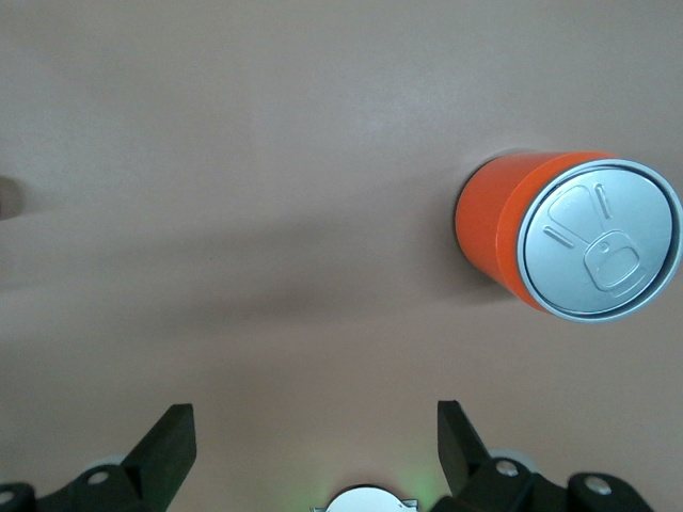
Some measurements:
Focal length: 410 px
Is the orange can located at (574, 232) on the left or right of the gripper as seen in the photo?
right
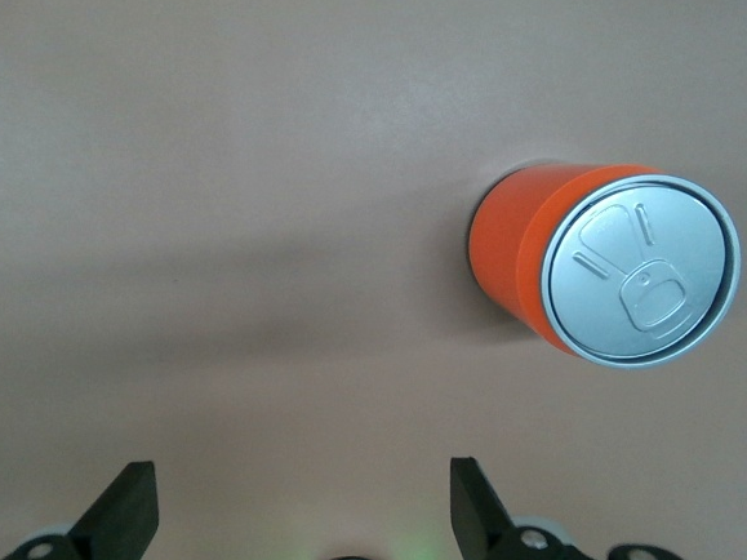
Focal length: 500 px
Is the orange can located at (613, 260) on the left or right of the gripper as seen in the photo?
right
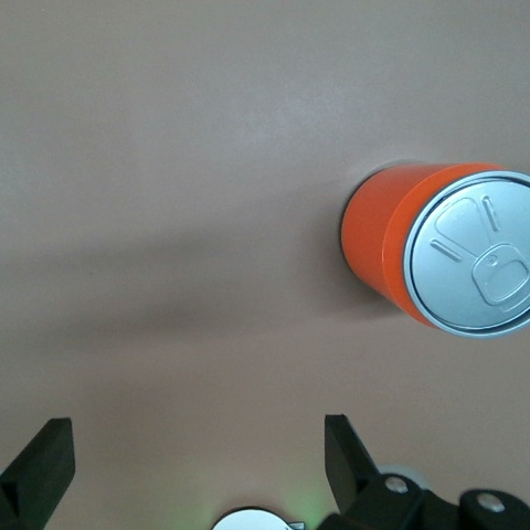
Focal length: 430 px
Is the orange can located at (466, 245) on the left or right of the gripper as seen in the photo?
right
